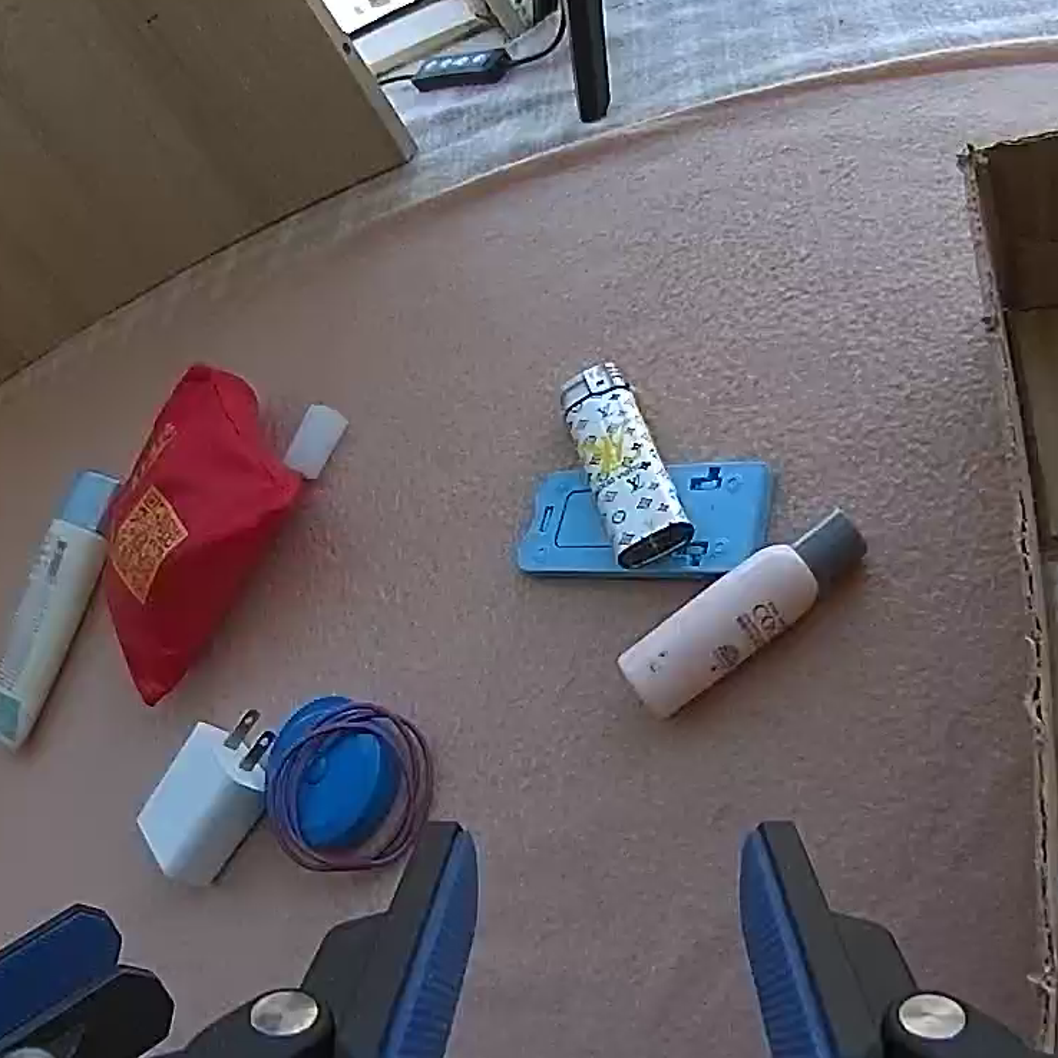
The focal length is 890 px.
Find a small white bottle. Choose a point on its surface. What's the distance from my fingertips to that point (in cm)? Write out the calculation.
Where the fingertips would meet: at (612, 864), depth ≈ 12.9 cm
Small white bottle: at (708, 637), depth ≈ 22.4 cm
Ahead = object depth - fingertip depth = 22.4 - 12.9 = 9.5 cm
Right of the fingertips ≈ 2.5 cm
Down from the fingertips ≈ -3.2 cm
Straight-line distance = √(ahead² + right² + down²) = √(9.5² + 2.5² + (-3.2)²) = 10.3 cm
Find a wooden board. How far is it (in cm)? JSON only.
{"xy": [23, 60], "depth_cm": 35.6}
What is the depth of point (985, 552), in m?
0.220
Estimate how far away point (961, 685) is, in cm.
20.9
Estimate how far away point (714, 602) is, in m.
0.226
